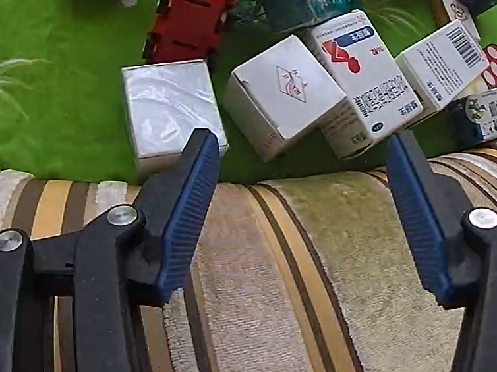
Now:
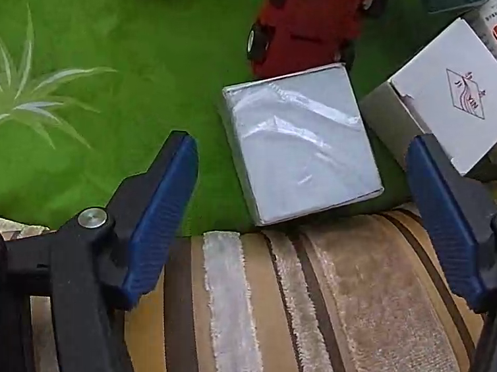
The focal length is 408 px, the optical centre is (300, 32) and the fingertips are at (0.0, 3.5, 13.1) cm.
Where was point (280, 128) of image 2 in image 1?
[155, 96]
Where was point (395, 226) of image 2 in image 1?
[254, 196]
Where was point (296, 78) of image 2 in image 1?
[170, 66]
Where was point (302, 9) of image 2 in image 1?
[179, 22]
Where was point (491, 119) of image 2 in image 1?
[311, 103]
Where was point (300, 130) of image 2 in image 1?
[169, 99]
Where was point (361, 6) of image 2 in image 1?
[219, 21]
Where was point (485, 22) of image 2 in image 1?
[315, 38]
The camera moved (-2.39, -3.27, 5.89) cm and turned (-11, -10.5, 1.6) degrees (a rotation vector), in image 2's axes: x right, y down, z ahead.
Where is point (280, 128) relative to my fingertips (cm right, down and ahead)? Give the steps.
Match in image 1: (155, 96)
Lens distortion: small
With the camera's turn undone = (155, 96) rotated by (11, 10.5, -1.6) degrees = (237, 19)
Shift in y = 19 - 128 = -109 px
Pixels from centre = 19 - 32 = -13 px
Depth = (focal length * move down - pixels from centre * move ahead) / shift = (408 * (-3.27) - (-13) * 5.89) / (-109) = (-1334.16 - (-76.57)) / (-109) = -1257.59 / (-109) = 11.5 cm
Right of the camera = (x - centre x) * depth / focal length = (280 - 300) * 11.5 / 408 = -0.6 cm
Down from the camera = (y - centre y) * depth / focal length = (128 - 32) * 11.5 / 408 = 2.7 cm
Offset = (right, down, depth) - fingertips = (-0.6, 2.7, 11.5) - (0.0, 3.5, 13.1) = (-0.6, -0.8, -1.6) cm
Between the fingers? maybe
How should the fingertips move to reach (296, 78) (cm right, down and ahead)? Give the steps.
Match in image 1: (170, 66)
Lens distortion: small
With the camera's turn undone = (170, 66) rotated by (11, 10.5, -1.6) degrees = (249, -10)
Shift in y = -10 - 78 = -88 px
Pixels from centre = -10 - 32 = -42 px
Depth = (focal length * move down - pixels from centre * move ahead) / shift = (408 * (-3.27) - (-42) * 5.89) / (-88) = (-1334.16 - (-247.38)) / (-88) = -1086.78 / (-88) = 12.3 cm
Right of the camera = (x - centre x) * depth / focal length = (296 - 300) * 12.3 / 408 = -0.1 cm
Down from the camera = (y - centre y) * depth / focal length = (78 - 32) * 12.3 / 408 = 1.4 cm
Offset = (right, down, depth) - fingertips = (-0.1, 1.4, 12.3) - (0.0, 3.5, 13.1) = (-0.1, -2.1, -0.8) cm
Between the fingers? no
